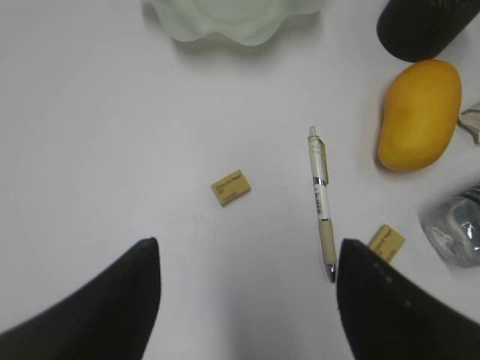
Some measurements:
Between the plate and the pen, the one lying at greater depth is the plate.
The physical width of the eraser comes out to 2.2cm.
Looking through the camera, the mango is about 32.0cm away.
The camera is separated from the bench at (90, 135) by 35.9cm.
